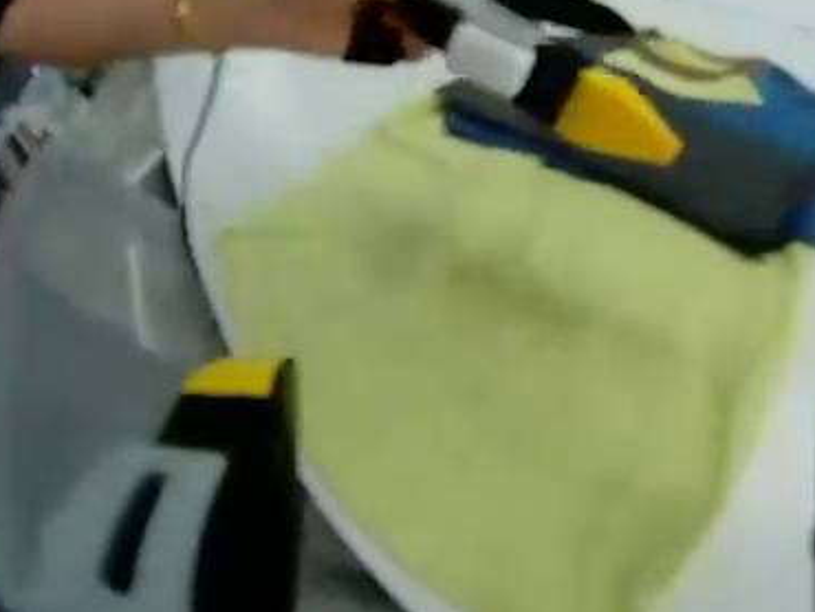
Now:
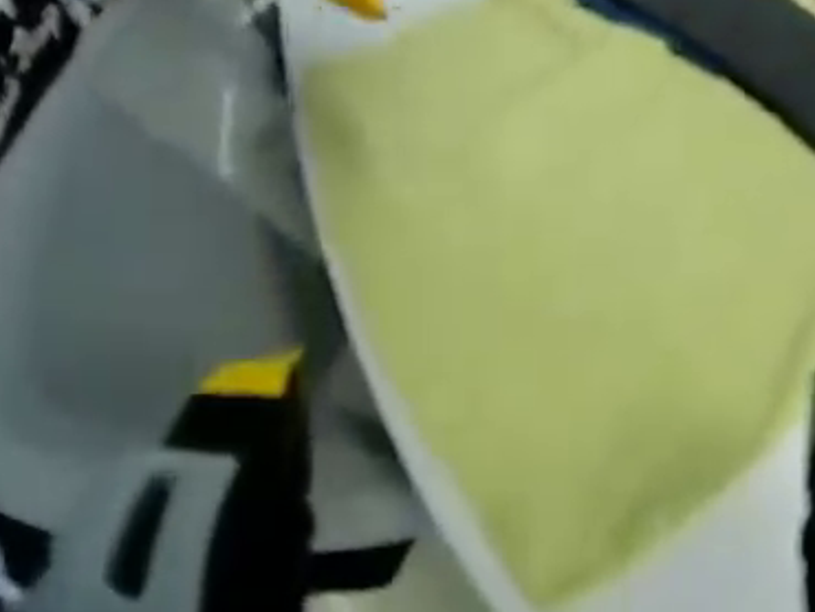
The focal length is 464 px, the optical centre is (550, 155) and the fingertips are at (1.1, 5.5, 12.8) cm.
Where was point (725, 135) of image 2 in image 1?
[610, 234]
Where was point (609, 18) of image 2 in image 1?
[480, 143]
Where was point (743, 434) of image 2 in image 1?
[696, 498]
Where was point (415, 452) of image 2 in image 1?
[402, 585]
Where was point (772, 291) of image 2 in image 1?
[684, 370]
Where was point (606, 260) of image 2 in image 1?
[526, 379]
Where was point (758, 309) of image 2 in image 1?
[676, 389]
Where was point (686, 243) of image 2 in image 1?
[594, 346]
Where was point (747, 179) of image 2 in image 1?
[637, 272]
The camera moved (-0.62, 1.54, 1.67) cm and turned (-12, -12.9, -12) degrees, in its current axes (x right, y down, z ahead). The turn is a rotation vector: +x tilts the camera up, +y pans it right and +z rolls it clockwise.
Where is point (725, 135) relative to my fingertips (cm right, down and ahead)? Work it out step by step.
Same point in image 1: (610, 234)
Lens distortion: too large to triangulate
Estimated depth: about 23.1 cm
Right of the camera: about 9.2 cm
Down from the camera: about -1.1 cm
From the fingertips = (right, down, depth) - fingertips = (9.2, -1.1, 23.1) - (1.1, 5.5, 12.8) = (8.1, -6.6, 10.3) cm
Between the fingers? no
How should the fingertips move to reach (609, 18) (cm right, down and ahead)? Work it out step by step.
Same point in image 1: (480, 143)
Lens distortion: too large to triangulate
Estimated depth: about 32.1 cm
Right of the camera: about 4.2 cm
Down from the camera: about -9.9 cm
From the fingertips = (right, down, depth) - fingertips = (4.2, -9.9, 32.1) - (1.1, 5.5, 12.8) = (3.1, -15.4, 19.3) cm
Between the fingers? no
